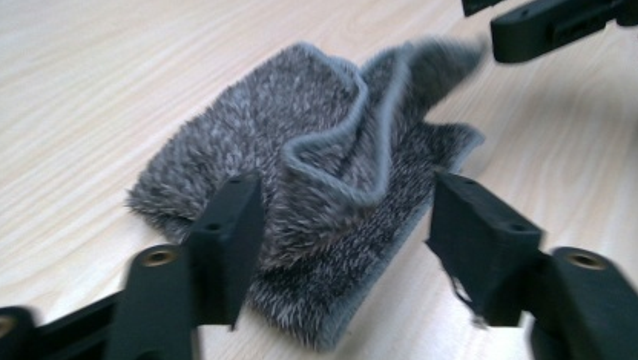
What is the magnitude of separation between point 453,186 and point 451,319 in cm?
8.6

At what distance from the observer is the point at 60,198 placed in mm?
182

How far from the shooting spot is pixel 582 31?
0.139 metres

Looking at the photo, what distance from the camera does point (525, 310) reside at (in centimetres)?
7.4

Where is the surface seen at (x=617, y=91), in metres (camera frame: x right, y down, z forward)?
(0.225, -0.067, 0.250)

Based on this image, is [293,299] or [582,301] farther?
[293,299]

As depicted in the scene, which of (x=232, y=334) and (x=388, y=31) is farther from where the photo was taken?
(x=388, y=31)

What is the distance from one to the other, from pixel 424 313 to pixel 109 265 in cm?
15.0

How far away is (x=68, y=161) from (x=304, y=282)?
0.162m

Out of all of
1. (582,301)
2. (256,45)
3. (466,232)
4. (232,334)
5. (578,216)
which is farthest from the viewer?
(256,45)

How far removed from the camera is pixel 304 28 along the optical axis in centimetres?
29.8

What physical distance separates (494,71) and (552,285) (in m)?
0.245

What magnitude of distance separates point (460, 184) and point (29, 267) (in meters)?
0.194

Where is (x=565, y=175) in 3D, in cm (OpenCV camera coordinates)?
(14.8, -0.3, 19.9)

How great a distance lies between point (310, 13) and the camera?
31.5 centimetres

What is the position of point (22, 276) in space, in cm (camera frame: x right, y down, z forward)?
(-14.0, 4.6, 15.6)

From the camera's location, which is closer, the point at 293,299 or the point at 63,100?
the point at 293,299

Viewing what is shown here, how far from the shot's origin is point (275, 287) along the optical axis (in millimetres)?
150

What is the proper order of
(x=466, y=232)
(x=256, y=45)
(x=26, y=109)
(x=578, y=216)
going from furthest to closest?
(x=256, y=45) > (x=26, y=109) > (x=578, y=216) > (x=466, y=232)

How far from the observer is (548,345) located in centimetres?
6.3

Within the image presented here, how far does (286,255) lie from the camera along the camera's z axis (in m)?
0.150

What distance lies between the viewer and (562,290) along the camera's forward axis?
6.0 centimetres

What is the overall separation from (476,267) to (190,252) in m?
0.065
